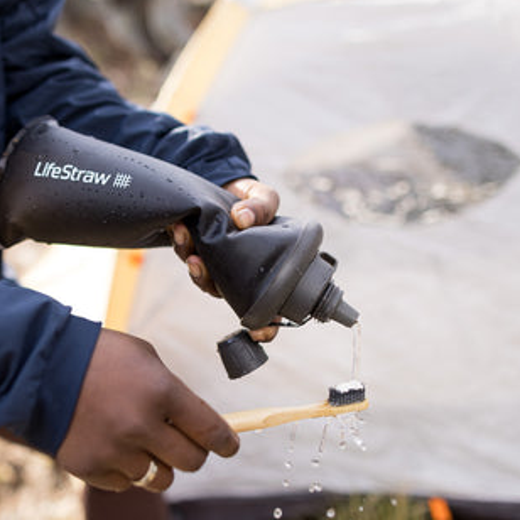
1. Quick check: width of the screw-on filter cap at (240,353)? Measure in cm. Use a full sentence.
The screw-on filter cap at (240,353) is approximately 3.3 cm in width.
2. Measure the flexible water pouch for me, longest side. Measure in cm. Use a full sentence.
The physical length of the flexible water pouch comes to roughly 28.9 cm.
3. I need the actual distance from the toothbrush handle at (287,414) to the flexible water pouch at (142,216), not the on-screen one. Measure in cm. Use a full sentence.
The distance of the toothbrush handle at (287,414) from the flexible water pouch at (142,216) is about 18.5 cm.
